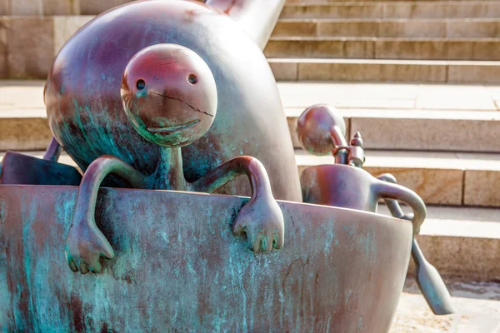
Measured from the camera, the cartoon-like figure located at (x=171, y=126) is 3316 mm away.
